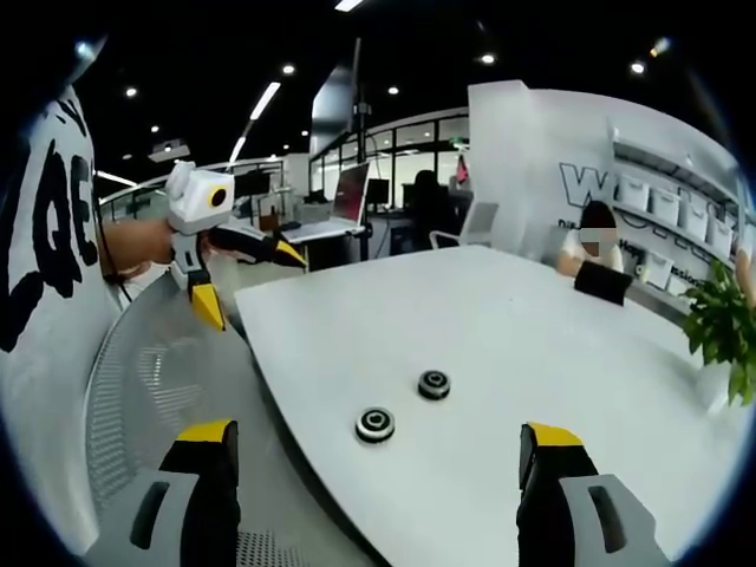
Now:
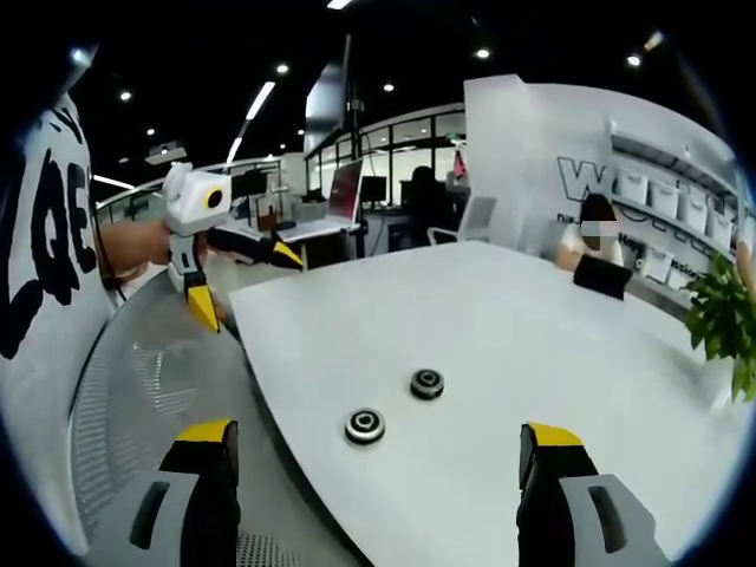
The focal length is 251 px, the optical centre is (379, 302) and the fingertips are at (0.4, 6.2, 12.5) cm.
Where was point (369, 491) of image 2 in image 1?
[379, 489]
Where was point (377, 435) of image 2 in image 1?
[387, 434]
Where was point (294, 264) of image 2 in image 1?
[297, 262]
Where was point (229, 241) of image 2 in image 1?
[232, 240]
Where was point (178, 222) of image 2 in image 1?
[182, 221]
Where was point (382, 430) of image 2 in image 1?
[391, 429]
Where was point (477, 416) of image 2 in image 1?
[481, 416]
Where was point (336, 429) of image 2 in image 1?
[346, 427]
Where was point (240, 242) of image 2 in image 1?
[242, 241]
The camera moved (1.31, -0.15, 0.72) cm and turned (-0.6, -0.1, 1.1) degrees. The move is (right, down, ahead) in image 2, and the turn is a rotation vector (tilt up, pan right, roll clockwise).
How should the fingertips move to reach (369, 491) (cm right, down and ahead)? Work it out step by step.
In image 1: (379, 489)
Lens distortion: too large to triangulate
Depth by eye ≈ 18.5 cm
Right of the camera ≈ -1.0 cm
Down from the camera ≈ 17.7 cm
Offset = (right, down, depth) - fingertips = (-1.0, 17.7, 18.5) - (0.4, 6.2, 12.5) = (-1.4, 11.5, 6.0) cm
Is that point where the fingertips would close? no
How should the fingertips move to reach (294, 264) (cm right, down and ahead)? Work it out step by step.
In image 1: (297, 262)
Lens distortion: small
With the camera's turn undone = (297, 262) rotated by (0.6, 0.1, -1.1) degrees = (297, 261)
Disparity in x = 297 - 294 = 3 px, too small to triangulate
Depth by eye ≈ 29.9 cm
Right of the camera ≈ -10.7 cm
Down from the camera ≈ -4.8 cm
Offset = (right, down, depth) - fingertips = (-10.7, -4.8, 29.9) - (0.4, 6.2, 12.5) = (-11.1, -11.0, 17.4) cm
Is that point where the fingertips would close? no
